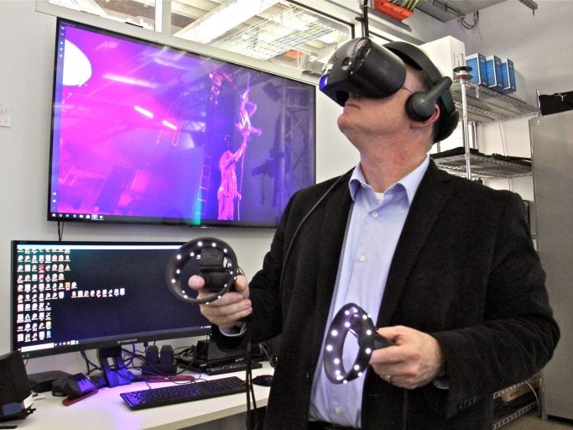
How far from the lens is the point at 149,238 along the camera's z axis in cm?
221

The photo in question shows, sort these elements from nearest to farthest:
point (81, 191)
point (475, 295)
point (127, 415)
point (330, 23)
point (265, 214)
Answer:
point (475, 295) → point (127, 415) → point (81, 191) → point (265, 214) → point (330, 23)

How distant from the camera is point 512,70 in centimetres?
386

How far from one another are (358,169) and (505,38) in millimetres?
4237

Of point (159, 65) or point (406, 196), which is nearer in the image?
point (406, 196)

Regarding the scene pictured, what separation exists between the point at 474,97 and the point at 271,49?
190 cm

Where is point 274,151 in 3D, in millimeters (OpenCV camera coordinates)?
(-68, -367, 2657)

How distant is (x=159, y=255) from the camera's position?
1970mm

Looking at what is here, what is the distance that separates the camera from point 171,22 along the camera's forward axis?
247cm

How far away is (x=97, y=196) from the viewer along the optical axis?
2.01 metres

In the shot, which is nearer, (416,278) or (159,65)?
(416,278)

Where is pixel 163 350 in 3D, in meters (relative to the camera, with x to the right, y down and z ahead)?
(-0.54, 0.59, 2.01)

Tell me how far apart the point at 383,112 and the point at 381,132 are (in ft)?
0.14

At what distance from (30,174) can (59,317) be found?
63cm

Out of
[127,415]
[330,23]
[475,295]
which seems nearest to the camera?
[475,295]

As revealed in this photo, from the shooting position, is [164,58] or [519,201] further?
[164,58]

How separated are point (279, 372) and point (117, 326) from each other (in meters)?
1.05

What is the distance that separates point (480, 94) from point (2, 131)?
3.43 m

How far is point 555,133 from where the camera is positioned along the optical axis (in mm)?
3499

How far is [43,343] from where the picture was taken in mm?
1658

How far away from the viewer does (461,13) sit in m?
4.54

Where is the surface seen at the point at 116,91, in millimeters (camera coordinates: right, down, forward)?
(-771, -561, 2089)

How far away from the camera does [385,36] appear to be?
379 cm
